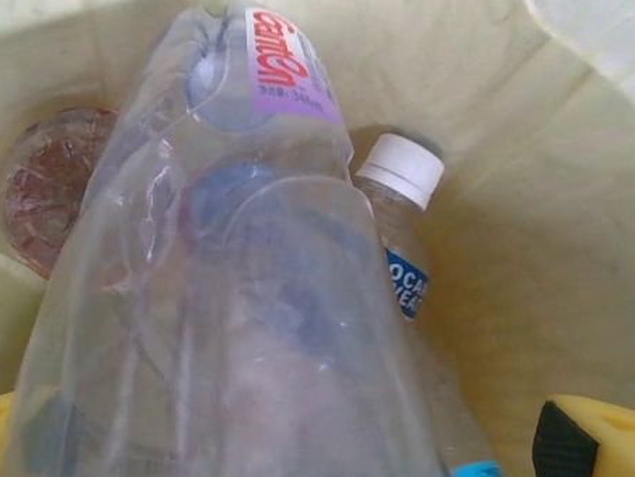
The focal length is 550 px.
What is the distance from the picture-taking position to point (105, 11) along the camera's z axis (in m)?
0.159

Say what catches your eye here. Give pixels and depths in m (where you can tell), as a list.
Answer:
- white-capped bottle [401,227]: 0.215 m
- clear bottle [240,298]

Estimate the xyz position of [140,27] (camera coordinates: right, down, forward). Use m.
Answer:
(-0.055, -0.066, 0.168)

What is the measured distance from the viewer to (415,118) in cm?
20.2

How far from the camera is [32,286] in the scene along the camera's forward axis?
236mm

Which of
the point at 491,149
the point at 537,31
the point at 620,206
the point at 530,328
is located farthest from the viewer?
the point at 530,328

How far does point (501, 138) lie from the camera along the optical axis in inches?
7.30

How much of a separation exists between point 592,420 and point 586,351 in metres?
0.128

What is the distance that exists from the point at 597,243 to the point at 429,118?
7.0 cm

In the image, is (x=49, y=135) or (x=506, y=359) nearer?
(x=49, y=135)

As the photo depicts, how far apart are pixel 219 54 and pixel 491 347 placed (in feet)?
0.602

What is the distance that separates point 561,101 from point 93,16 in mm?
139

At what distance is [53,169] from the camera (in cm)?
17.2

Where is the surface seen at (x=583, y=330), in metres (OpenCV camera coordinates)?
(0.093, 0.032, 0.196)

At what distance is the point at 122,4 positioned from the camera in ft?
0.521

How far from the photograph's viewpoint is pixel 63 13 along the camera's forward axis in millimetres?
155

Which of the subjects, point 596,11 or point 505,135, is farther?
point 505,135

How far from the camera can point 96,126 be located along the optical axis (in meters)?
0.174
